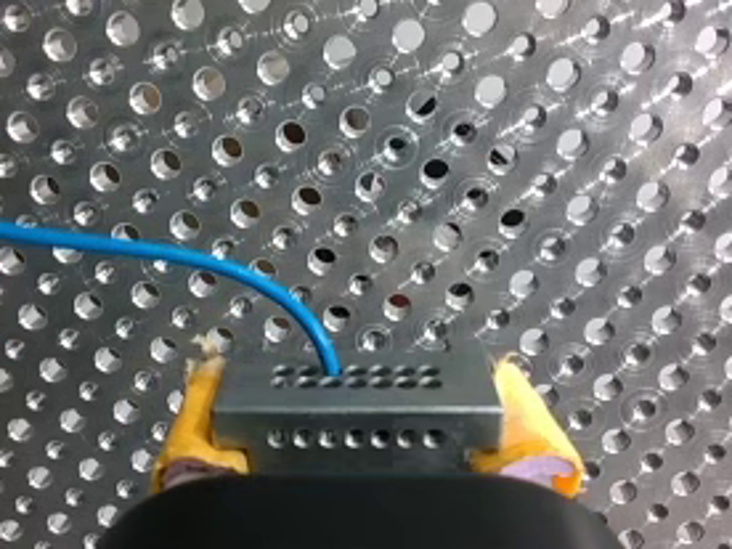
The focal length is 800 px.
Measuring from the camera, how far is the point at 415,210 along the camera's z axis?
246 mm

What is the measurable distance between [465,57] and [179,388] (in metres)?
0.143

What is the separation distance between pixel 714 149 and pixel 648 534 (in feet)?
0.435

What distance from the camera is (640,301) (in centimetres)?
24.9

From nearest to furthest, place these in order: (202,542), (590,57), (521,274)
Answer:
(202,542) < (590,57) < (521,274)

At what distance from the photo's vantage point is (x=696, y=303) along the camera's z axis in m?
0.248

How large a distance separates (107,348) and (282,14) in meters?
0.125

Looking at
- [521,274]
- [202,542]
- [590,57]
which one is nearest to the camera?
[202,542]

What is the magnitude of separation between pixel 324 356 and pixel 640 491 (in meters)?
0.192

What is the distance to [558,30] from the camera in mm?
224

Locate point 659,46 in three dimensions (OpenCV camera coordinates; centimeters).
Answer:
(8.1, -6.3, 22.4)

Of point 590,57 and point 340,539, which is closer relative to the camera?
point 340,539

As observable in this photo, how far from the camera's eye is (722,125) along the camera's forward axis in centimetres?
23.0

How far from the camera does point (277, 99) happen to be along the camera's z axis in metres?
0.235

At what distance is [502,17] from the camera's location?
8.81 inches

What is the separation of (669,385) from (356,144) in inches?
4.97

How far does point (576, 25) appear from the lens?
0.223m

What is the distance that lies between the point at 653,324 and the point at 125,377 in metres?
0.174

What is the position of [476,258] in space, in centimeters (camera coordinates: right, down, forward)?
(3.4, -0.5, 24.8)

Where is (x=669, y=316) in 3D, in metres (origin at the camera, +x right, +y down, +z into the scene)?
(0.094, 0.013, 0.251)

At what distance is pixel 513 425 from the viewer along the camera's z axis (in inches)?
4.53

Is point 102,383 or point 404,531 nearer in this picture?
point 404,531

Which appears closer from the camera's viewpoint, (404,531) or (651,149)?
(404,531)
